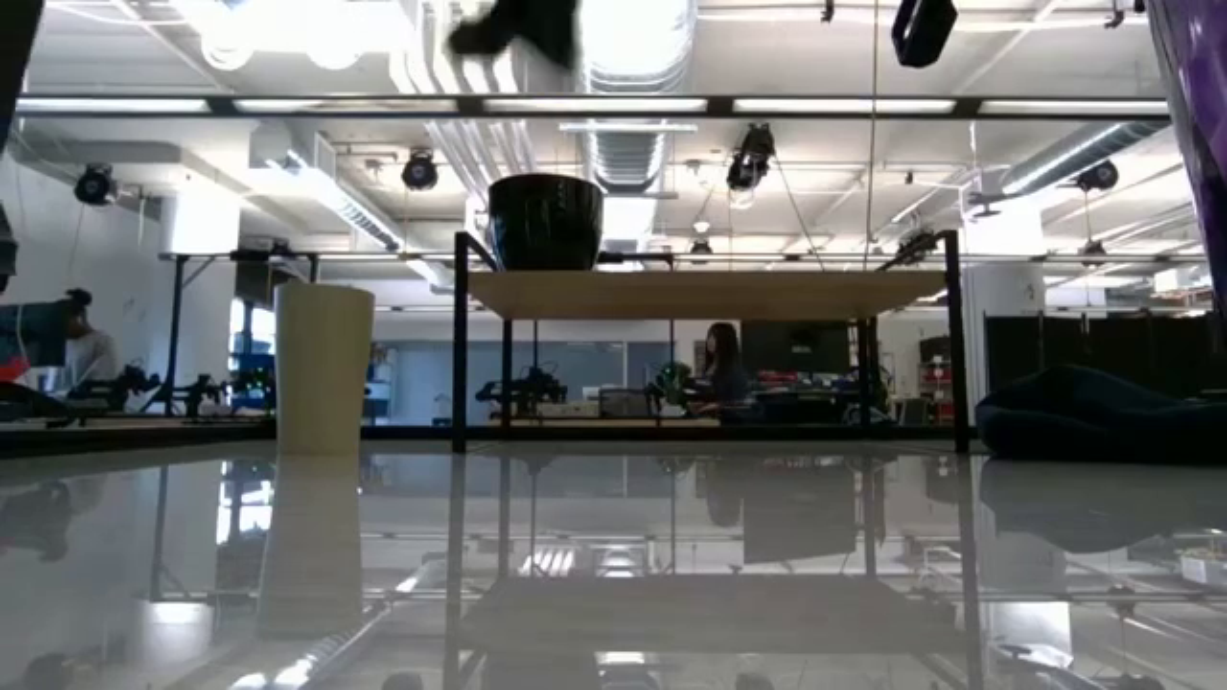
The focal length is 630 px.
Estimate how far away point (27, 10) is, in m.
0.42
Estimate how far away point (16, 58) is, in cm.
41.4
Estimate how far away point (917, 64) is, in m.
0.45
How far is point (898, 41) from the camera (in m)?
0.46
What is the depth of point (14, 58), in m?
0.41
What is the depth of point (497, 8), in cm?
48.6
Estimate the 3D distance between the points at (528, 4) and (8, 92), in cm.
36.3
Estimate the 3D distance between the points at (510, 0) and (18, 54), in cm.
33.7
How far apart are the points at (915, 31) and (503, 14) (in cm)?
30.1
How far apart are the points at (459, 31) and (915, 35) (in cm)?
33.5
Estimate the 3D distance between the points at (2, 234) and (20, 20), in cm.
14.3
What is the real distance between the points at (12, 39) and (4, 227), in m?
0.12
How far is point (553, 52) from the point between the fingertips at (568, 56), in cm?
2.3
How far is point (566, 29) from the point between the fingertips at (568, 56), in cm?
2.4
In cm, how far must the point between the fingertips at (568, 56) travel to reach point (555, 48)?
2.9
